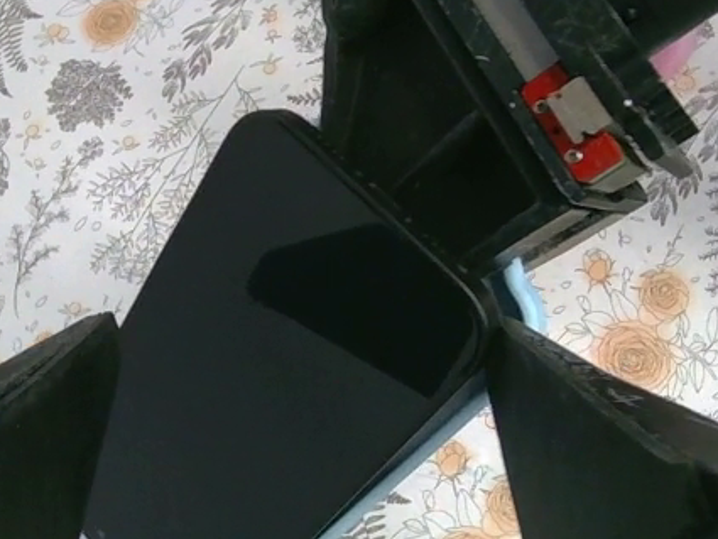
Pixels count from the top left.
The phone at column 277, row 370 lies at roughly 0.156 m from the camera.
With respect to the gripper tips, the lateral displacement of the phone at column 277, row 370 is 0.003 m to the left.
